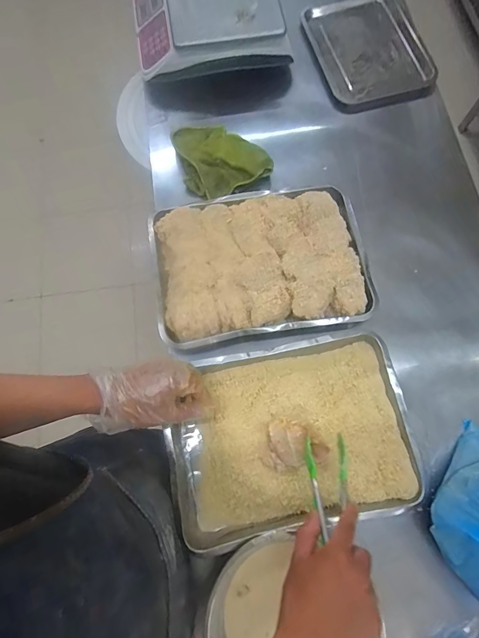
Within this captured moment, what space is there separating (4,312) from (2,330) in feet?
0.259

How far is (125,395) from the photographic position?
0.482 metres

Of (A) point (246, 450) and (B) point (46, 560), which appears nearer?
(B) point (46, 560)

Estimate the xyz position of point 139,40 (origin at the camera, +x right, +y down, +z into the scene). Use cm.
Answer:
(-22.4, -62.9, 82.2)

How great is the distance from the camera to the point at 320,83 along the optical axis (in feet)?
2.783

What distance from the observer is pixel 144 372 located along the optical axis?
1.663ft

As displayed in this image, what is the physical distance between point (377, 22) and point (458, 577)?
44.97 inches

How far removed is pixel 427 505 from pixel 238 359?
0.378m

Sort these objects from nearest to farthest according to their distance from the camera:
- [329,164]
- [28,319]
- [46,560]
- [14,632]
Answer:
1. [14,632]
2. [46,560]
3. [329,164]
4. [28,319]

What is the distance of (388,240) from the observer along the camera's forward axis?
71.4 centimetres

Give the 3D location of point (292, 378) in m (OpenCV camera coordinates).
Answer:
(0.091, 0.102, 0.628)

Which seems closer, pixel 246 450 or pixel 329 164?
pixel 246 450

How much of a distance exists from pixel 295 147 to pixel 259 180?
0.431 feet

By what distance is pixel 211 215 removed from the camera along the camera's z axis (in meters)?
0.681

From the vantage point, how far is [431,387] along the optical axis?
2.105ft

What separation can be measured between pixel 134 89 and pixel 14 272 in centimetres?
96.5

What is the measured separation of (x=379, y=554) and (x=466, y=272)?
52.7cm

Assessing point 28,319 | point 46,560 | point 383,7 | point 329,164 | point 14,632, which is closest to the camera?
point 14,632

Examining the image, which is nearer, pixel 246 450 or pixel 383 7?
pixel 246 450

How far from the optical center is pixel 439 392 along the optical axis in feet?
2.096

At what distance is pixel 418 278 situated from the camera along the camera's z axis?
69.5cm

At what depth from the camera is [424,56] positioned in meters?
0.843

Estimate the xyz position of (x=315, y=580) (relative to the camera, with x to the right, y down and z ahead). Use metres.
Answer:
(0.081, 0.278, 0.387)
